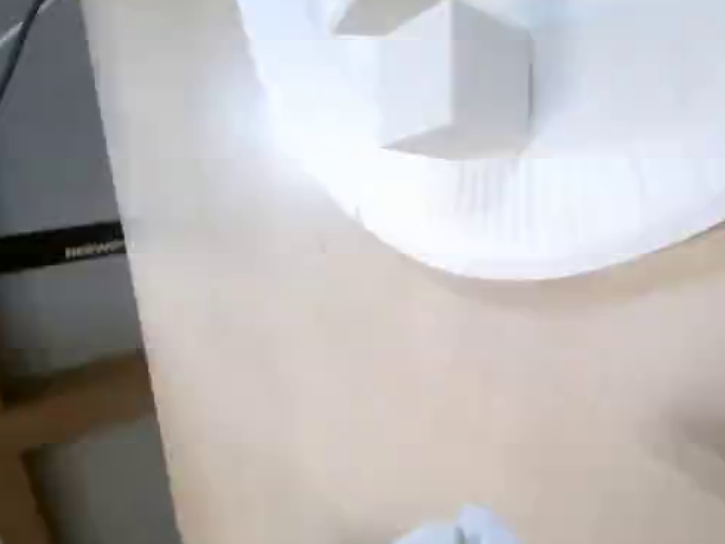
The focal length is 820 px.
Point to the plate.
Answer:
(538,226)

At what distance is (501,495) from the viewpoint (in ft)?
0.678

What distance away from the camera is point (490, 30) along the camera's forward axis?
154mm

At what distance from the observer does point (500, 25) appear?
0.509 feet

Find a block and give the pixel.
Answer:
[455,80]

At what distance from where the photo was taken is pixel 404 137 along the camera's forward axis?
0.163 m

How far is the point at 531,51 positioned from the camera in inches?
6.32
